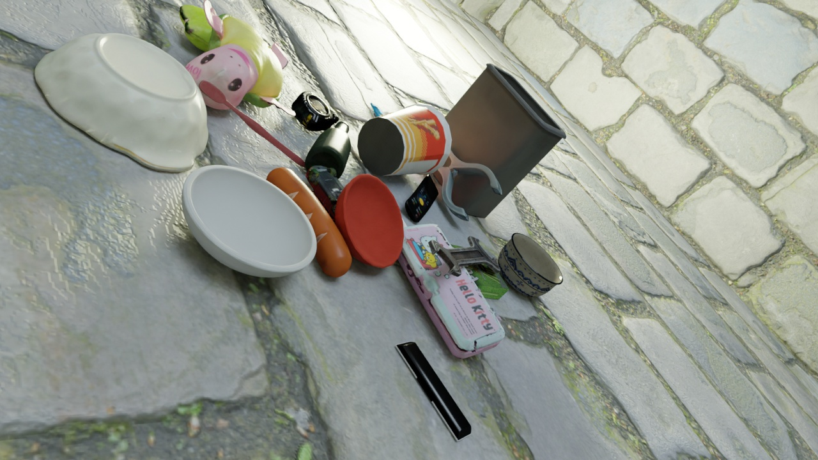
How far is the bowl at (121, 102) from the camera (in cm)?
65.9
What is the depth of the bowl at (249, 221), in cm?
61.1
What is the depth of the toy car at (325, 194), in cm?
78.3
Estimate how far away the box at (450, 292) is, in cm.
77.5
